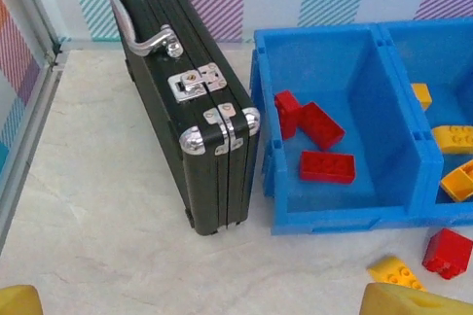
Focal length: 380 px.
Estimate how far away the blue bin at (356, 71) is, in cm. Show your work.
True size ≈ 24.6 cm
Edges: (379, 24), (391, 227)
Apparent size = √((391 − 379)² + (227 − 24)²) = 203 px
Distance = focal length × true size ÷ apparent size = 380 × 24.6 ÷ 203 = 46.0 cm
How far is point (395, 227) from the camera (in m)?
0.425
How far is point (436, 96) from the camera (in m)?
0.541
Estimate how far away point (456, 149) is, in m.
0.482
